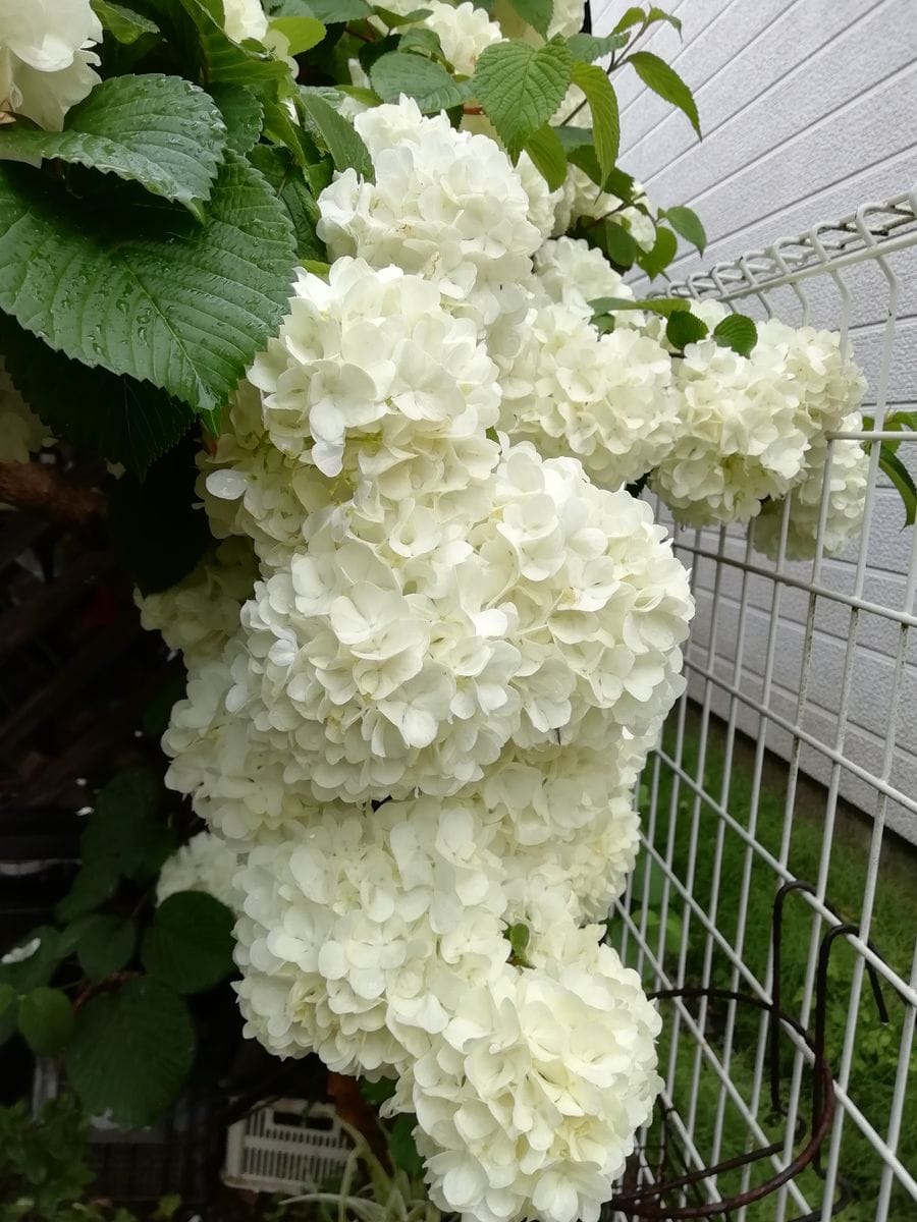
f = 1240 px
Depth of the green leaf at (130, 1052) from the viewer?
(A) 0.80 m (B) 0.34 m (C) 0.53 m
A
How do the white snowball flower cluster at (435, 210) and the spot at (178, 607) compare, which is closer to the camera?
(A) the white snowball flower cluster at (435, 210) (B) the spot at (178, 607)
A
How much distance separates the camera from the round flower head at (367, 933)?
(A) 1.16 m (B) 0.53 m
B
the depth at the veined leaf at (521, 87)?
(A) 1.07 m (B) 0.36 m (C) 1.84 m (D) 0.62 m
D
